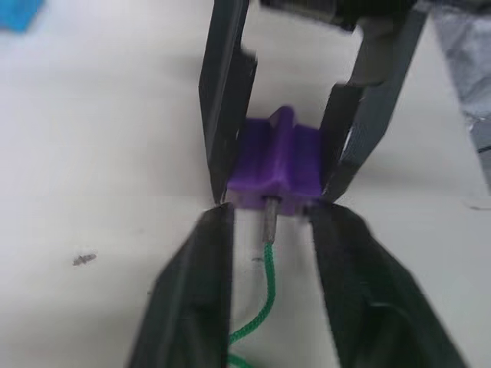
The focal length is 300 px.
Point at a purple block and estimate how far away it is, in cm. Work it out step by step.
Position in the image: (278, 160)
Edge pixels: (273, 195), (287, 107)
Size in pixels = sqrt((287 - 273)^2 + (195 - 107)^2) = 89 px
Physical size: about 3.1 cm
Distance = focal length * physical size / size in pixels = 300 * 3.1 / 89 = 10.4 cm
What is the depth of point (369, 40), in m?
0.10
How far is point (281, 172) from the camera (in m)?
0.09
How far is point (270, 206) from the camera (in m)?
0.10
